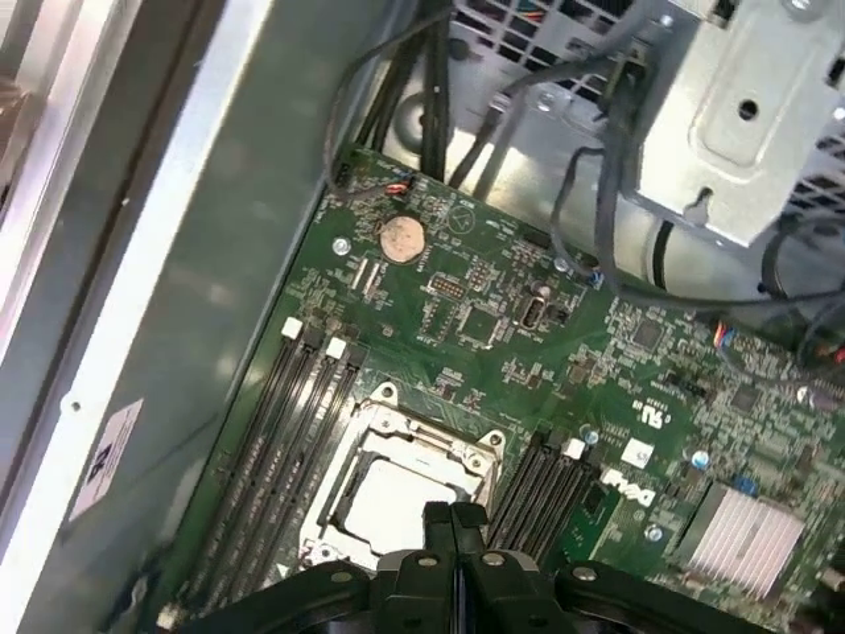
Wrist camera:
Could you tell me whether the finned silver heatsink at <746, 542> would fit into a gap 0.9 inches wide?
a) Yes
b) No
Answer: b
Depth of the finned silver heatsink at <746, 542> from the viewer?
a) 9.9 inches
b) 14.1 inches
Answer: a
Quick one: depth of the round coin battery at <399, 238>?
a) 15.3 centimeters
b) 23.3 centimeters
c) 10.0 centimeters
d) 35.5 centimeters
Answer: b
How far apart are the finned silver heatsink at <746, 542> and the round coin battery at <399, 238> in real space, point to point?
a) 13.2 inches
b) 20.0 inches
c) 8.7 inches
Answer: c
